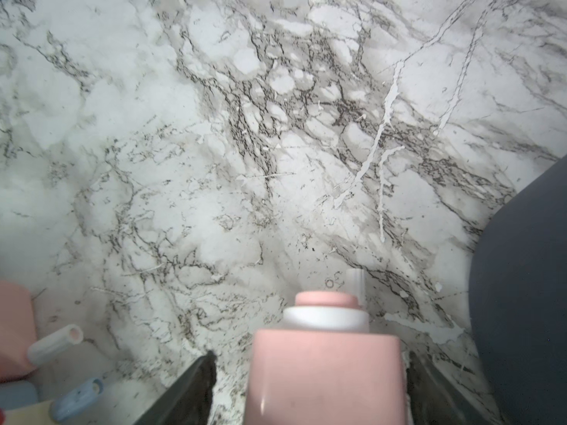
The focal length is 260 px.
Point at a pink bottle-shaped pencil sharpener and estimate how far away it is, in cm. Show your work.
Pixel: (326, 393)
Edge pixels: (248, 377), (404, 377)
Size in the image = 404 - 248 = 156 px
True size: about 4.9 cm
Distance from the camera = focal length * true size / size in the image = 260 * 4.9 / 156 = 8.2 cm
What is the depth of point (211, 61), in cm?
23.7
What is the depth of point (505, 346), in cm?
12.7
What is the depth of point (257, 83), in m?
0.228
